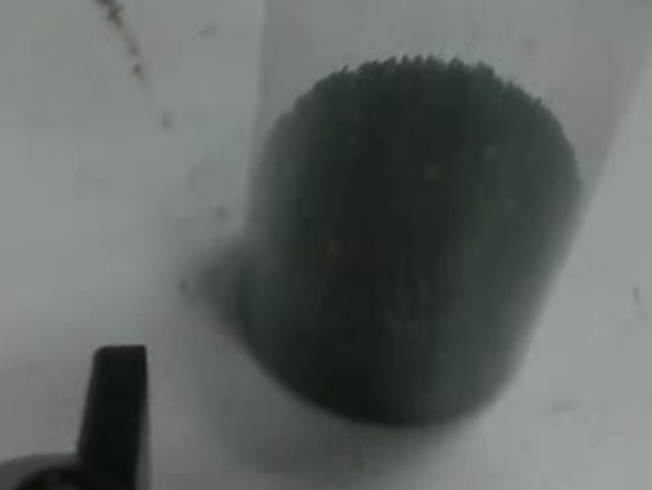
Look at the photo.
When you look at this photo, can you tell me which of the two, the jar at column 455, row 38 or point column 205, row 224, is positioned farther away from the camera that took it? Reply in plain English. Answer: I think point column 205, row 224.
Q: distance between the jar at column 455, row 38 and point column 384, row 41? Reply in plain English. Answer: Roughly 11 millimeters.
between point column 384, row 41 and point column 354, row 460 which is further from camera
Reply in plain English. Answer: Point column 354, row 460, it's more distant.
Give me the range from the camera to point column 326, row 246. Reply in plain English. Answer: Somewhere near 258 millimeters.
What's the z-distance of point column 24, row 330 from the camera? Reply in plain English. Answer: 300 millimeters, roughly.
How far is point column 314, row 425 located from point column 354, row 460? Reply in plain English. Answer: ~11 millimeters
